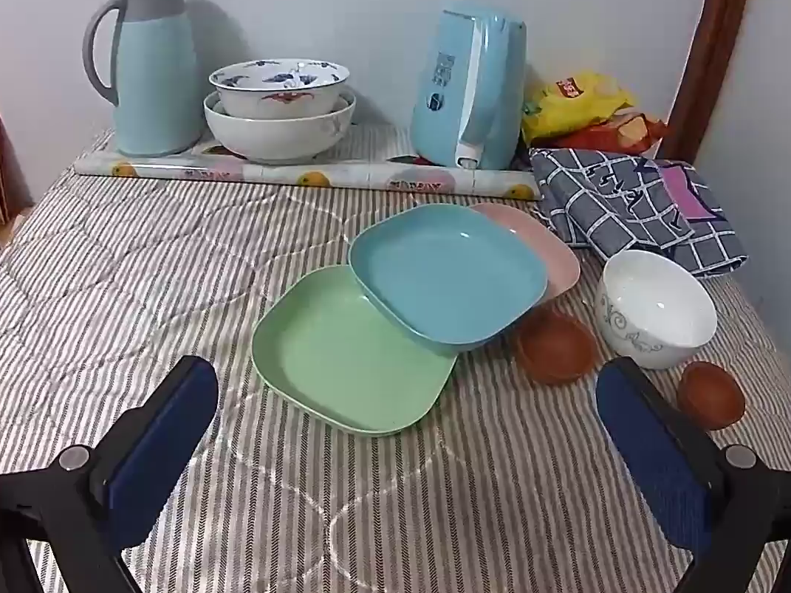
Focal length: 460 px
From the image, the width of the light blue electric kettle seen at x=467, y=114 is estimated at 13.0 centimeters.
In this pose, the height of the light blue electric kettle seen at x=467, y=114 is 20.3 centimeters.
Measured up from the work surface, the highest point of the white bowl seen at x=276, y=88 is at 11.3 centimeters.
